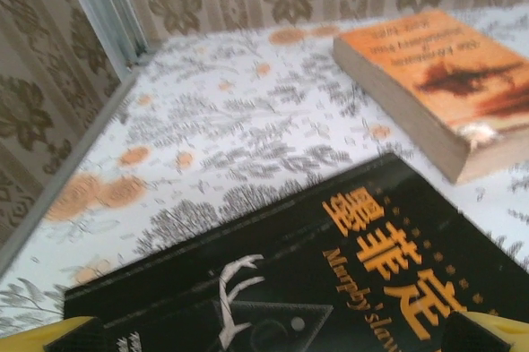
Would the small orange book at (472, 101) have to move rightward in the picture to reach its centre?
no
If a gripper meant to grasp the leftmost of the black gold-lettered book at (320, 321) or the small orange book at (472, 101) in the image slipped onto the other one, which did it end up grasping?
the small orange book
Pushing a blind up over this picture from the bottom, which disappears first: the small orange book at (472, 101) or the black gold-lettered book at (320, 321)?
the black gold-lettered book
